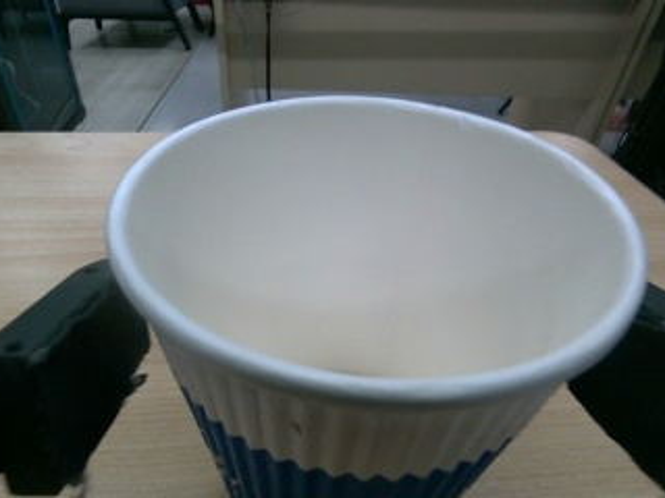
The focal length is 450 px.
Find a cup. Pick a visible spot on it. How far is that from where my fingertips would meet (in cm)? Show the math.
Where the fingertips would meet: pixel (341, 275), depth ≈ 11.2 cm
Cup: pixel (377, 258), depth ≈ 10.7 cm
Ahead = object depth - fingertip depth = 10.7 - 11.2 = -0.5 cm
Right of the fingertips ≈ 0.8 cm
Down from the fingertips ≈ -0.4 cm
Distance = √(ahead² + right² + down²) = √((-0.5)² + 0.8² + (-0.4)²) = 1.0 cm
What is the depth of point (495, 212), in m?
0.09
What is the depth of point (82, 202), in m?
0.23
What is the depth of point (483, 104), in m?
2.19
